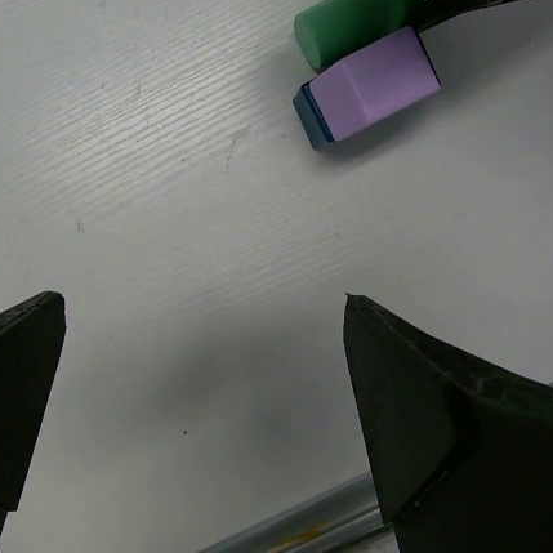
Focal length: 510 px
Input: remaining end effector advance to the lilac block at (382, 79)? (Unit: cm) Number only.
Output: 10.5
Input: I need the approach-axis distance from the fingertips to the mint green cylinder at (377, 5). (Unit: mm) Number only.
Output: 163
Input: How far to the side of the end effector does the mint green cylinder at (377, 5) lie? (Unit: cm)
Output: right by 8.0
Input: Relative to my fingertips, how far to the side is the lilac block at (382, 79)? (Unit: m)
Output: right by 0.072
